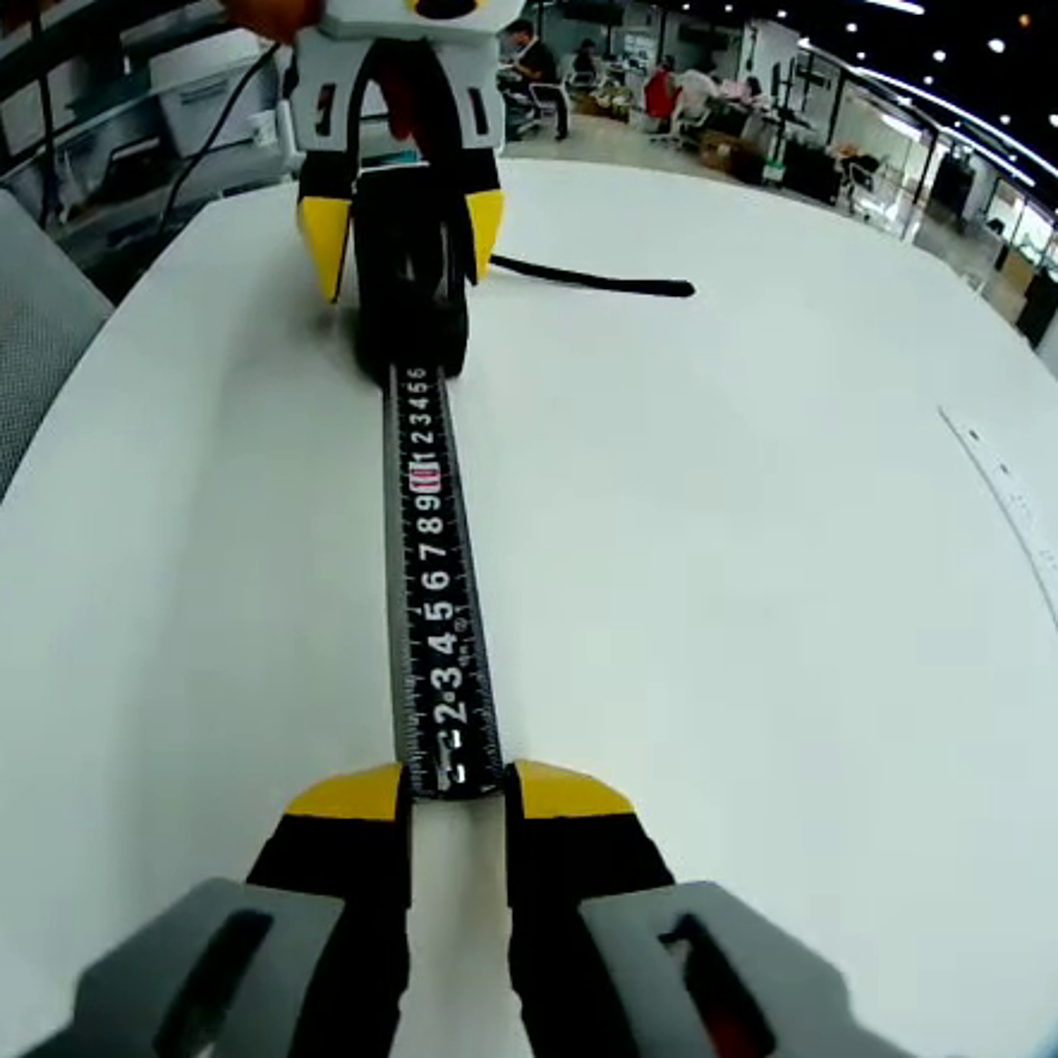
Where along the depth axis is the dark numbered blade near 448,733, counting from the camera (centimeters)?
12.3 cm
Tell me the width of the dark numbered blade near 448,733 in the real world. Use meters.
0.025 m
